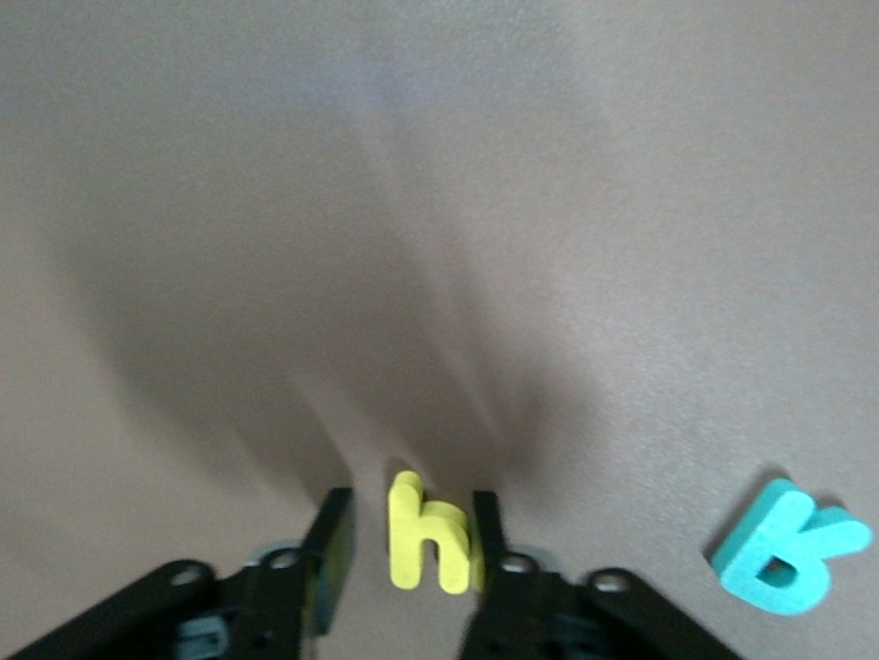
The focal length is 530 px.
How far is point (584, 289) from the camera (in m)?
0.138
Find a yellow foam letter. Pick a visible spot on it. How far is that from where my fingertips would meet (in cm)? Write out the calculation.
Where the fingertips would meet: at (410, 537), depth ≈ 16.4 cm
Yellow foam letter: at (416, 521), depth ≈ 15.0 cm
Ahead = object depth - fingertip depth = 15.0 - 16.4 = -1.4 cm
Right of the fingertips ≈ 0.3 cm
Down from the fingertips ≈ -1.0 cm
Straight-line distance = √(ahead² + right² + down²) = √((-1.4)² + 0.3² + (-1.0)²) = 1.7 cm
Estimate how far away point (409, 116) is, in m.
0.135
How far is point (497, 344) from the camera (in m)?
0.144
